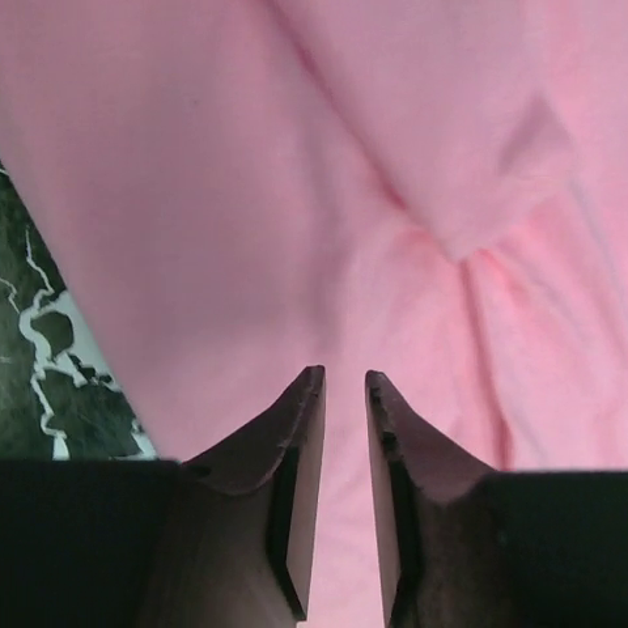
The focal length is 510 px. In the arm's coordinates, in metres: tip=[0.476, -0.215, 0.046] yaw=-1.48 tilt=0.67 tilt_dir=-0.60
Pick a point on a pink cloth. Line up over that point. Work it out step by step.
Pink cloth: at (403, 189)
Spot straight below the gripper: (299, 340)
Gap right in the image: about 0.034 m
Gap up in the image: about 0.052 m
Image right, in the arm's axes = (cos(yaw), sin(yaw)) = (cos(-1.48), sin(-1.48)) = (0.091, -0.996)
Image up, in the arm's axes = (-sin(yaw), cos(yaw)) = (0.996, 0.091)
Move = gap right * image right + gap up * image up = 0.034 * (0.091, -0.996) + 0.052 * (0.996, 0.091) = (0.055, -0.029) m
Goal = tip + move = (0.476, -0.215) + (0.055, -0.029) = (0.531, -0.244) m
Length of the move = sqrt(0.055^2 + (-0.029)^2) = 0.062 m
Lined up already (within 0.02 m)? 0.062 >= 0.02, so no
